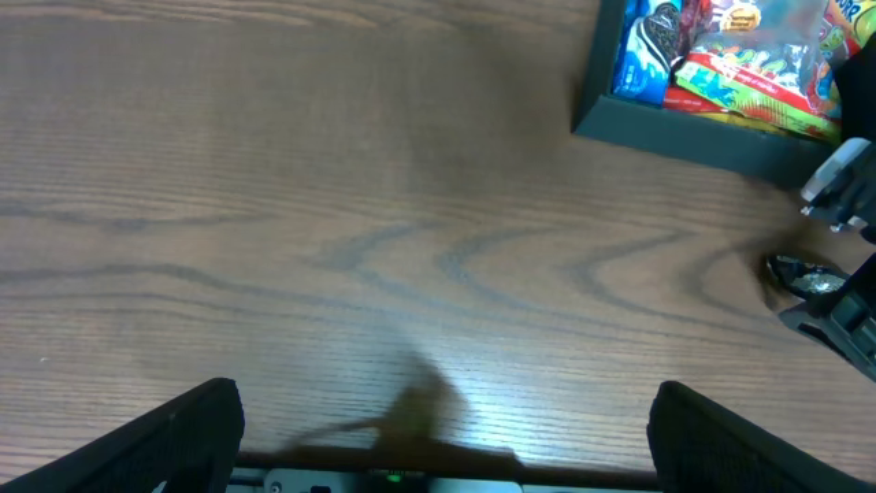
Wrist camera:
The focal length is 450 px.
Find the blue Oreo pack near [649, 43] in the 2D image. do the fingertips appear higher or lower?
lower
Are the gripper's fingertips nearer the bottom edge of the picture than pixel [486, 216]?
yes
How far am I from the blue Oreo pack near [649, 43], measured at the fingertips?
around 316 millimetres
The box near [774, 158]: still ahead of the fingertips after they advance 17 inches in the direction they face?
no
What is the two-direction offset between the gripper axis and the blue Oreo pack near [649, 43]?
right: 147 millimetres / up: 64 millimetres
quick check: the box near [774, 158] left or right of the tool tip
right
